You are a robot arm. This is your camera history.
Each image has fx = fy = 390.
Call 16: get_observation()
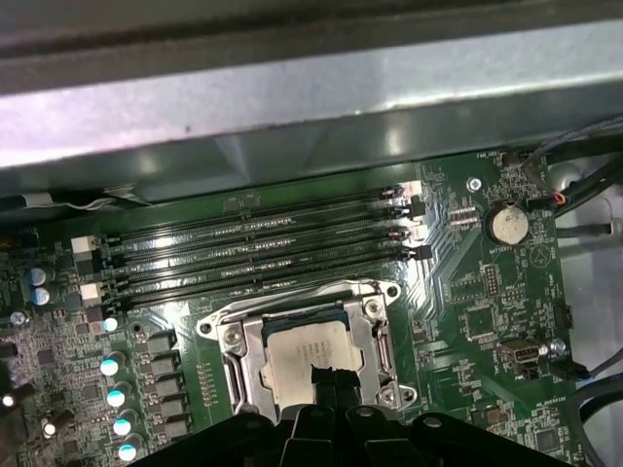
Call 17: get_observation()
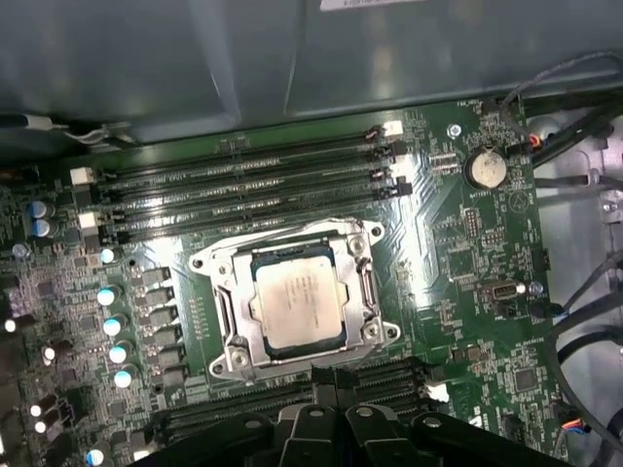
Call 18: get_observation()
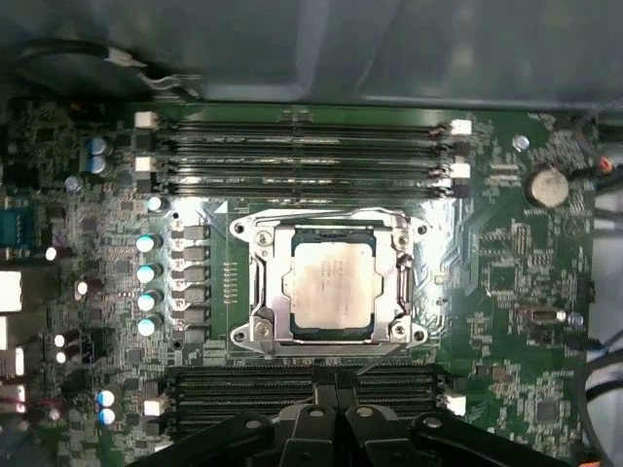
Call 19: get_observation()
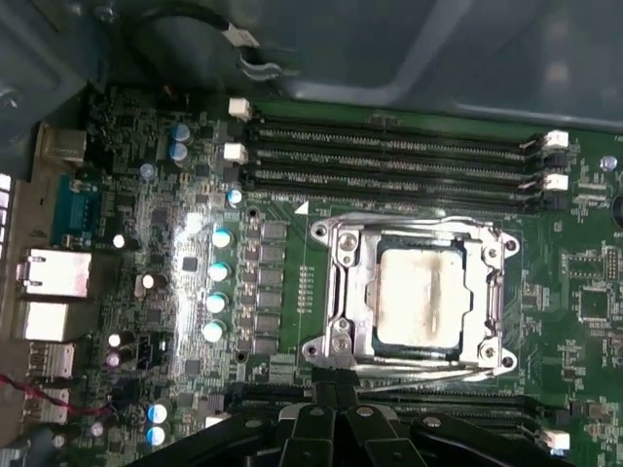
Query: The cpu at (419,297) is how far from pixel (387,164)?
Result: 7 cm.
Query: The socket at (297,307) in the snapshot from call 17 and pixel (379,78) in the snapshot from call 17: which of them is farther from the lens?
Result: The socket at (297,307) in the snapshot from call 17.
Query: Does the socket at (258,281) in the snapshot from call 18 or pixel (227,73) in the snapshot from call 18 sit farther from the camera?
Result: The socket at (258,281) in the snapshot from call 18.
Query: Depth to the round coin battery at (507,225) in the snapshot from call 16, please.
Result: 20 cm.
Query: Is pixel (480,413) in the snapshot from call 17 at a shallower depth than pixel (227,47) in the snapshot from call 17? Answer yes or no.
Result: No.
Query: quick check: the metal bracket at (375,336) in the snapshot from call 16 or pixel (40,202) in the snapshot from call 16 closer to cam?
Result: Pixel (40,202) in the snapshot from call 16.
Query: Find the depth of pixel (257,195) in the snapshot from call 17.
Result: 20 cm.
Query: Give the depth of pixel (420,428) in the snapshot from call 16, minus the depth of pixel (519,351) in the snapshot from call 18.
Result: -10 cm.
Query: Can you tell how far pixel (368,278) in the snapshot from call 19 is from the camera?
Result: 18 cm.
